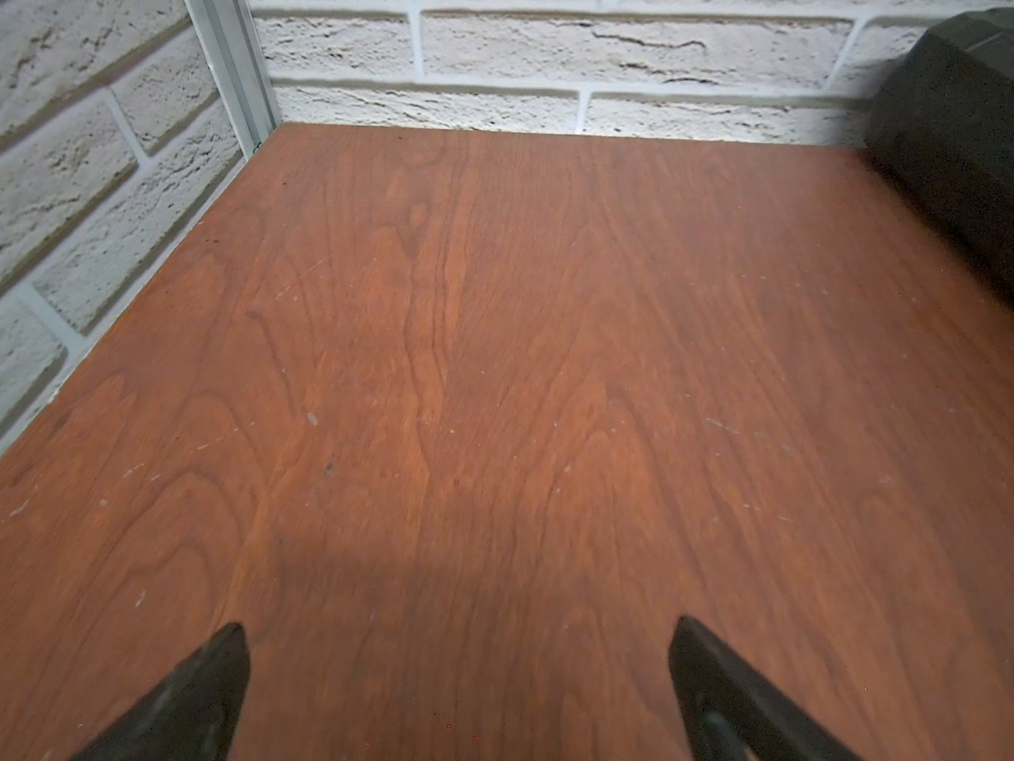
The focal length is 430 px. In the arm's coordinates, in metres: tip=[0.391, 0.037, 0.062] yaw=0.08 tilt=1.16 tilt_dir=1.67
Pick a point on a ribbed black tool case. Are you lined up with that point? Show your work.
Ribbed black tool case: pixel (943, 144)
Going straight down, the gripper lands at: (469, 673)
Offset right in the picture: about 0.293 m
Offset up in the picture: about 0.252 m
Picture right, in the arm's axes = (cos(yaw), sin(yaw)) = (cos(0.08), sin(0.08)) = (0.997, 0.080)
Picture up, in the arm's axes = (-sin(yaw), cos(yaw)) = (-0.080, 0.997)
Move = offset right * picture right + offset up * picture up = 0.293 * (0.997, 0.080) + 0.252 * (-0.080, 0.997) = (0.272, 0.275) m
Goal = tip + move = (0.391, 0.037) + (0.272, 0.275) = (0.663, 0.312) m
Length of the move = sqrt(0.272^2 + 0.275^2) = 0.387 m
Lined up (within 0.02 m)? 0.387 >= 0.02, so no
